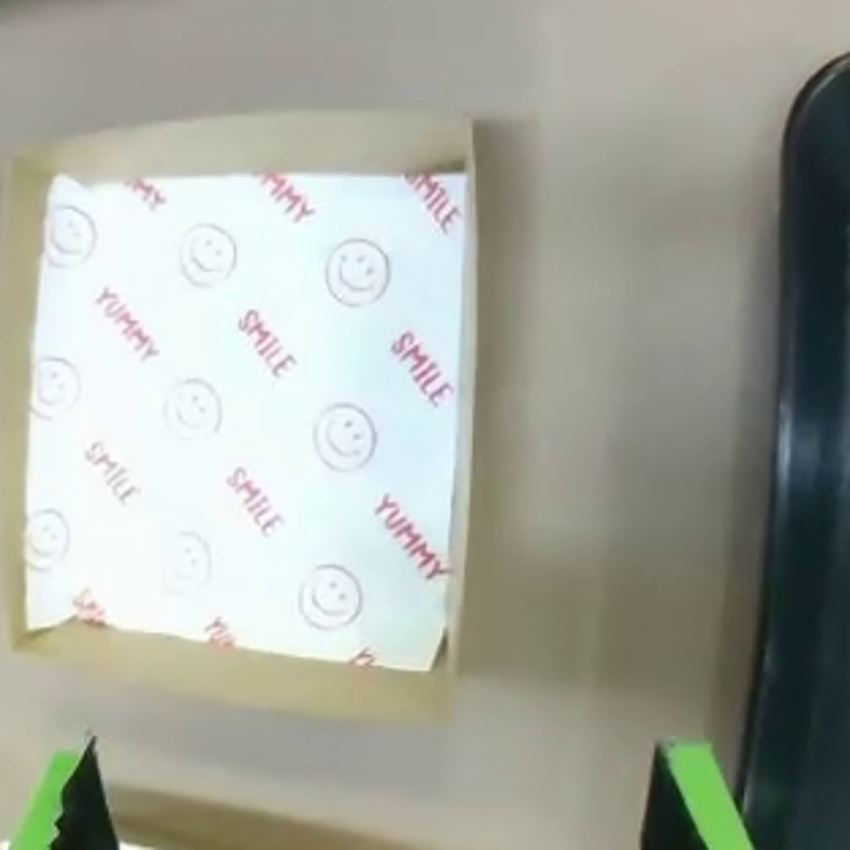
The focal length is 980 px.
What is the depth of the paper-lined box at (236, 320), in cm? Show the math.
Physical span: about 15.5 cm
Opposite edges: (236, 118), (236, 691)
Span in pixels = 691 - 118 = 573 px
Distance from the camera = focal length * physical span / span in pixels = 980 * 15.5 / 573 = 26.5 cm
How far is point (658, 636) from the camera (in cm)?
24.3
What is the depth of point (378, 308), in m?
0.254
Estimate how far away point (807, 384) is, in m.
0.204
